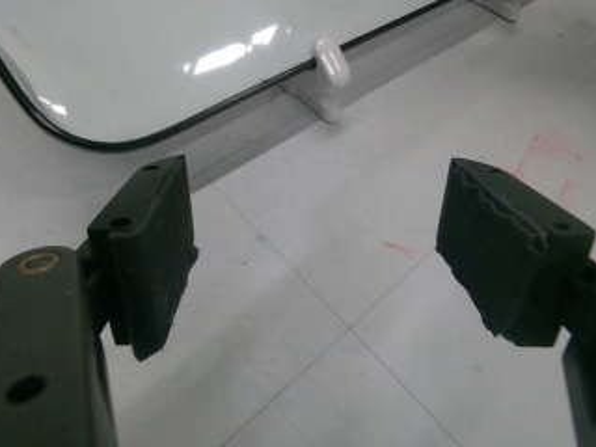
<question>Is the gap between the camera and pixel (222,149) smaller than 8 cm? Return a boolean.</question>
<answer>False</answer>
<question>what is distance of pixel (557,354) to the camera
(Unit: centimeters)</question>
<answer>Its depth is about 15.1 cm.</answer>
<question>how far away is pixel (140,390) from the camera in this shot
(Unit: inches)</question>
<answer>I'd estimate 5.1 in.</answer>
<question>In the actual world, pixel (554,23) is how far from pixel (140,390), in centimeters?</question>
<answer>About 33.5 cm.</answer>
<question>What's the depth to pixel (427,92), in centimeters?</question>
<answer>Roughly 22.6 cm from the viewpoint.</answer>
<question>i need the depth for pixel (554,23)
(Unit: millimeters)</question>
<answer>It's about 281 mm away.</answer>
